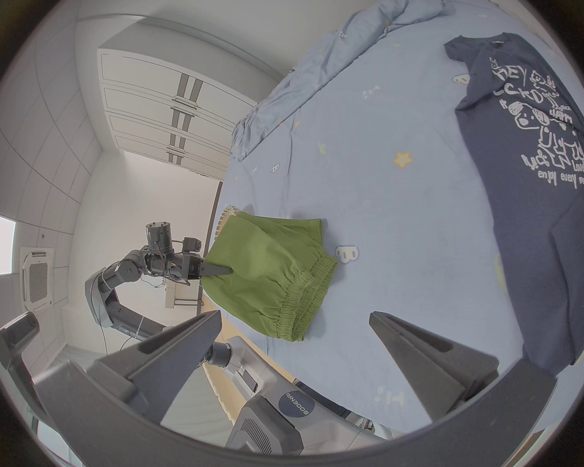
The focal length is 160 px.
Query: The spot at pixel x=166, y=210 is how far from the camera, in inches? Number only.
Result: 113.1
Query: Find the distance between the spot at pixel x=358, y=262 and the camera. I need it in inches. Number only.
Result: 10.5
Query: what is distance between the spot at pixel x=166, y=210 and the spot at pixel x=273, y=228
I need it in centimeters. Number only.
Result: 366.6
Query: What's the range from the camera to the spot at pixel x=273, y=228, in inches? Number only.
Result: 12.9
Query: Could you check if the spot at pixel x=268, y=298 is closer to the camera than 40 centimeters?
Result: yep
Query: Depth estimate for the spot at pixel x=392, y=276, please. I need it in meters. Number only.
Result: 0.216
